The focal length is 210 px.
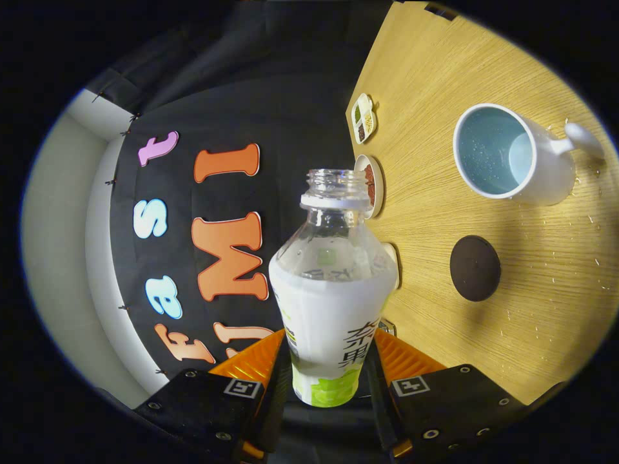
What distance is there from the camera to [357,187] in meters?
0.088

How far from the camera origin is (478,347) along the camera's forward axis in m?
0.178

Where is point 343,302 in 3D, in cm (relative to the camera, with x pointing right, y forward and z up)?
(1.3, 7.6, -3.1)

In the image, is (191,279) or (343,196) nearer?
(343,196)

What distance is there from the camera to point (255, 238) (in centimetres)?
77.7

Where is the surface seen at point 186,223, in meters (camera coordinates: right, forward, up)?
(-0.524, 0.793, 0.047)

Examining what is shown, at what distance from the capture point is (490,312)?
0.176m

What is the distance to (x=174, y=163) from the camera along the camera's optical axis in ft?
2.661

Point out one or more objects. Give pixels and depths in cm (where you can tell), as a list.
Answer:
- wooden table [554, 290]
- uncapped clear bottle [332, 283]
- round dish [371, 185]
- sectioned dish [364, 118]: 54.0 cm
- black cloth wall [271, 116]: 79.7 cm
- round dark coaster [475, 268]: 21.5 cm

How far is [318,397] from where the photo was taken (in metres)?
0.115

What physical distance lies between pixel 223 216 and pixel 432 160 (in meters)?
0.737

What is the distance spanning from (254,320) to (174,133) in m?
1.116

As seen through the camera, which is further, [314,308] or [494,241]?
[494,241]

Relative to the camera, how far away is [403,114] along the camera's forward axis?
343 mm

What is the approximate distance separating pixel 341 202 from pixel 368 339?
8.4cm

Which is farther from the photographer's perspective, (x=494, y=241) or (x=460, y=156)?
(x=494, y=241)

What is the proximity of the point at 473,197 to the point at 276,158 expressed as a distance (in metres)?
0.729

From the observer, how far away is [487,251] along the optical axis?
19.5cm
